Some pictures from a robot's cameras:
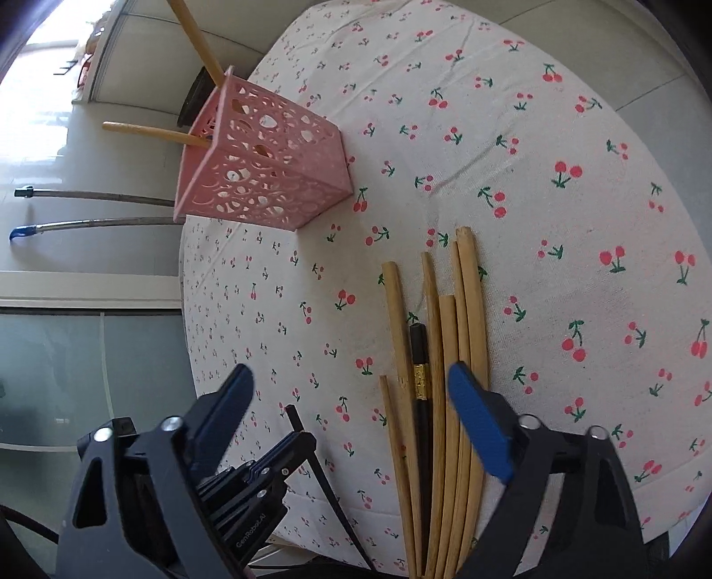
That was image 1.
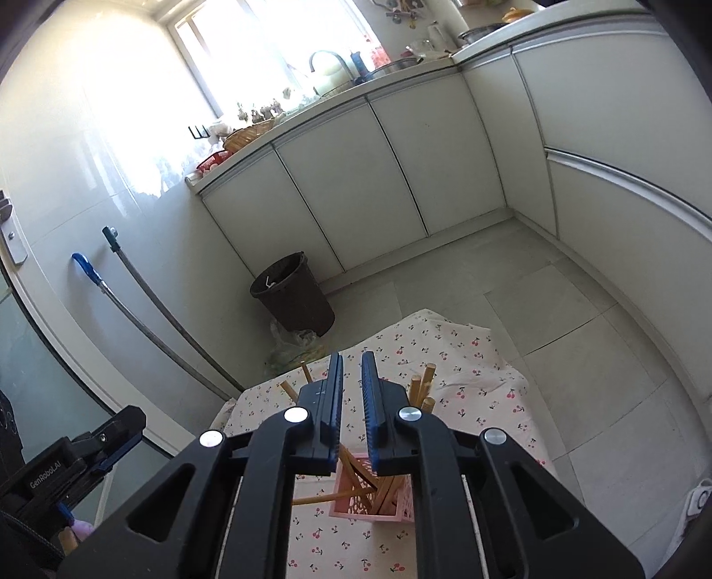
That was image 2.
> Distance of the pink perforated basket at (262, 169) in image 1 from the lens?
12.7 centimeters
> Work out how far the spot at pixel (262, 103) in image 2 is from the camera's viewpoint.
129.3 centimeters
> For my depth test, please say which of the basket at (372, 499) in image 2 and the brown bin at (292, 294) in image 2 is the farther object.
the brown bin
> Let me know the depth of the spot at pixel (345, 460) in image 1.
17.9 centimeters
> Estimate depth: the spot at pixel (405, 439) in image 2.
6.8 centimeters
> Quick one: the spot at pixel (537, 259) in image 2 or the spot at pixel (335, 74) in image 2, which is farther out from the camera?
the spot at pixel (335, 74) in image 2
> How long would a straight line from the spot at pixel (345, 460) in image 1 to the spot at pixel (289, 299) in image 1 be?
13.7 centimeters
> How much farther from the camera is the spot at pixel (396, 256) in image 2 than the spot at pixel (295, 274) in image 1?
98.4 centimeters
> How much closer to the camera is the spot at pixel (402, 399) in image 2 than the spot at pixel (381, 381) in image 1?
7.0 centimeters
